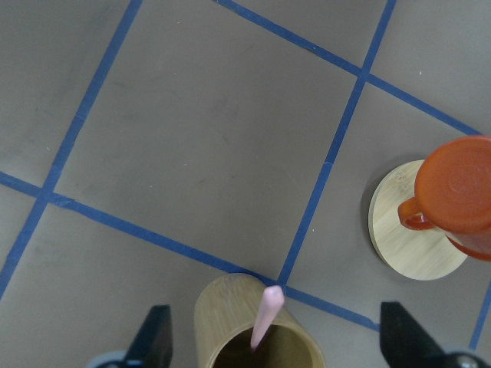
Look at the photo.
Measured left/right from the fingertips, the orange mug near column 459, row 184 sits 125 millimetres to the right.
From the end effector fingertips to the tan wooden holder near column 219, row 314 it is 113 millimetres.
Getting the TCP in line with the pink chopstick near column 262, row 317 takes 5 millimetres to the left and 5 millimetres down.
Only counting the approach direction, the pink chopstick near column 262, row 317 is forward of the fingertip plane by 9 millimetres.
Depth-wise, along the approach, the orange mug near column 459, row 184 lies in front of the fingers by 73 millimetres.
